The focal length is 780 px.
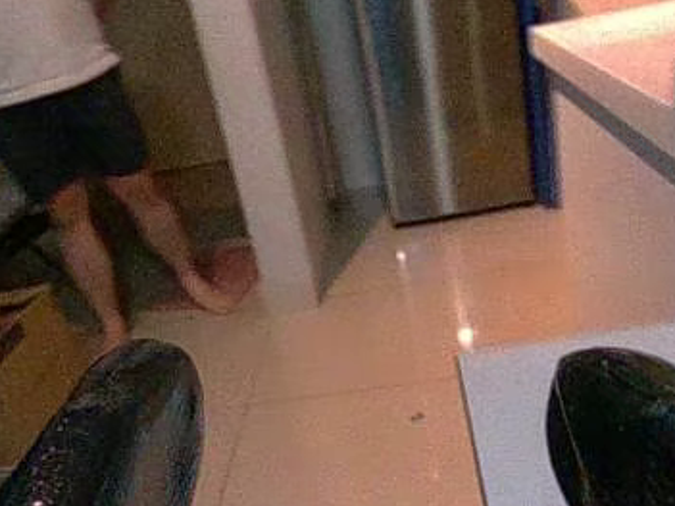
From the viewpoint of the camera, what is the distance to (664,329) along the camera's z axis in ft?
1.444

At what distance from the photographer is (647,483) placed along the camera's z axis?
76mm

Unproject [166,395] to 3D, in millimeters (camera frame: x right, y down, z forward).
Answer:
(-18, 15, 82)

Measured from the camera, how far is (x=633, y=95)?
2.113 feet

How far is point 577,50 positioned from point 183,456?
81.5 cm

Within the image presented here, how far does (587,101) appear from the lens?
2.706 feet

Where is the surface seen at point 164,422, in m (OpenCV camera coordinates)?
(-0.018, 0.018, 0.081)

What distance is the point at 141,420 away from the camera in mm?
75

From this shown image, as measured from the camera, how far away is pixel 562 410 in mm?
96

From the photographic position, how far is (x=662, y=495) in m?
0.073

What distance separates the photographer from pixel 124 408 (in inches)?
2.96
